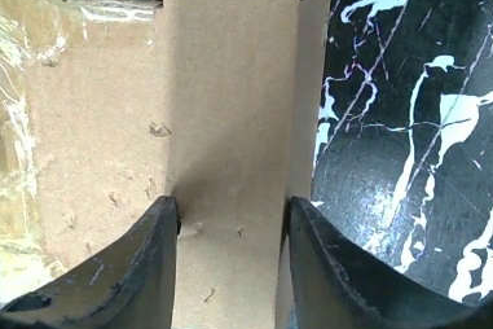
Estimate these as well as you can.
Q1. How far should the hand move laterally to line up with the box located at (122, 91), in metres?
A1. 0.032 m left.

Q2. i need the depth for the box
Answer in metres.
A2. Approximately 0.140 m.

